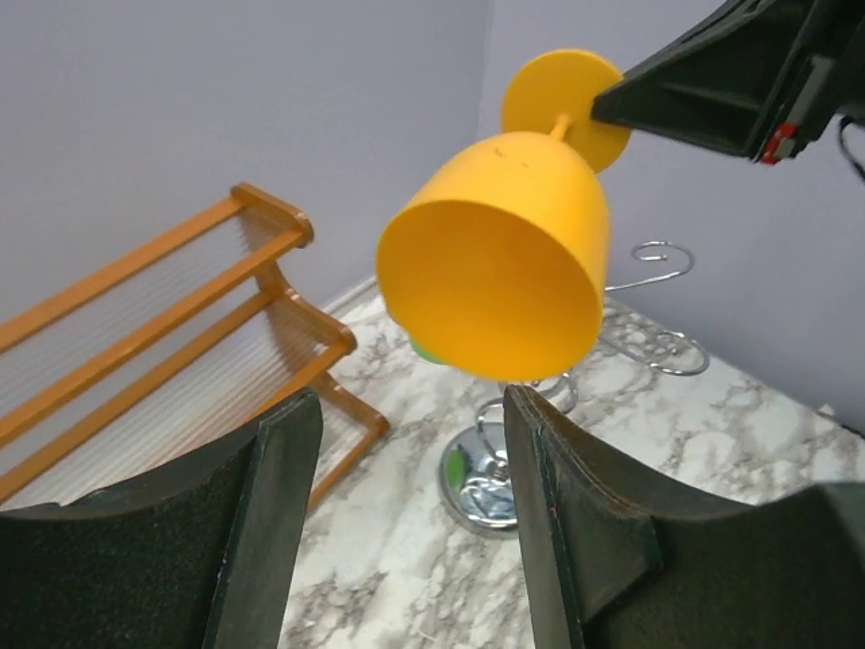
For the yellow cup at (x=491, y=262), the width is 0.080 meters.
